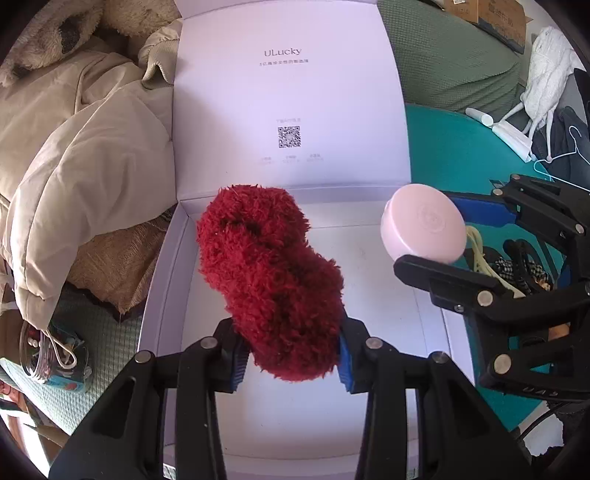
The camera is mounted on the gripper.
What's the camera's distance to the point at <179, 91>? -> Measured from the camera, the point at <179, 91> is 17.2 centimeters away.
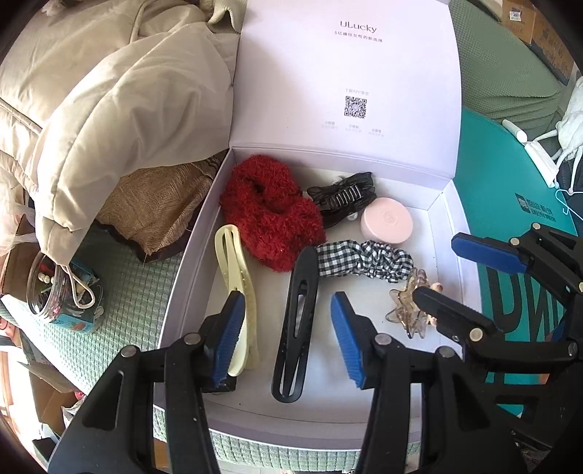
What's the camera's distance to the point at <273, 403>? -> Measured from the camera, the point at <273, 403> is 14.2 centimeters away.
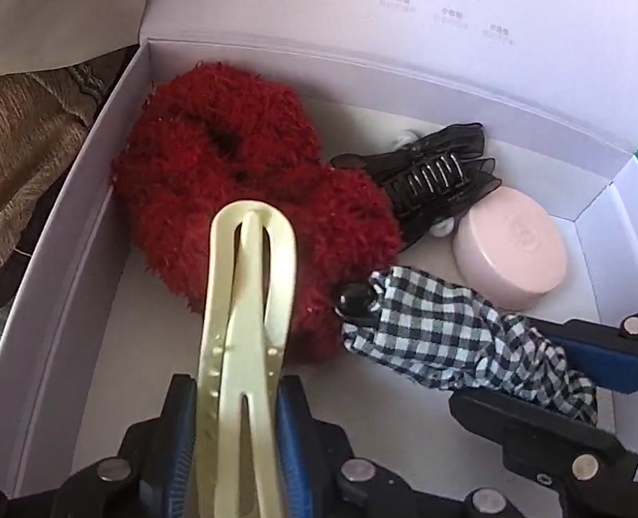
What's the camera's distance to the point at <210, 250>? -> Measured from the camera, the point at <210, 250> is 10.3 centimeters away.
